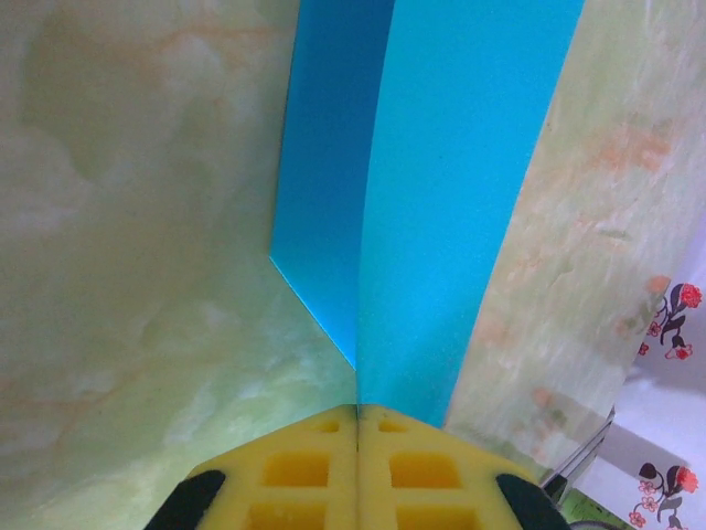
[INFO] the spot at pixel (563, 292)/the spot at pixel (643, 273) farther from lens: the spot at pixel (643, 273)
[INFO] straight-line distance the spot at pixel (11, 420) to the spot at pixel (665, 321): 71 centimetres
[INFO] the spot at pixel (583, 263) range from camera: 25 centimetres
